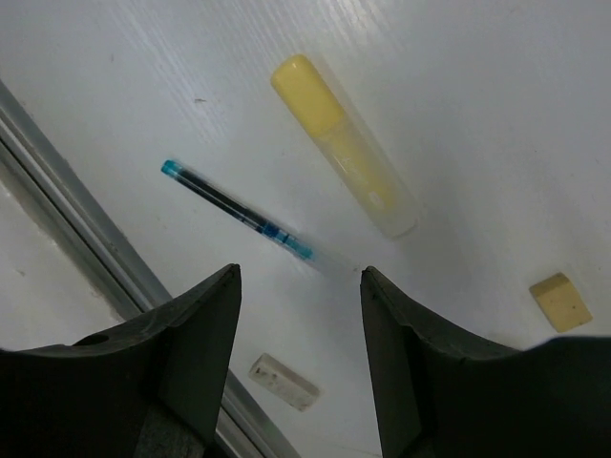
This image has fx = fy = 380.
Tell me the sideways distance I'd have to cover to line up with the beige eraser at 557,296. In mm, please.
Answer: Right by 154 millimeters
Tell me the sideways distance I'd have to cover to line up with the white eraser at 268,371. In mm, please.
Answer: Left by 29 millimeters
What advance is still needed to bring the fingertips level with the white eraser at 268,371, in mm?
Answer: 17 millimeters
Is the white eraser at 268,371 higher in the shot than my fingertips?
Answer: No
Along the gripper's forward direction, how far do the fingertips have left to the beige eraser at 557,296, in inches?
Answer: 1.3 inches
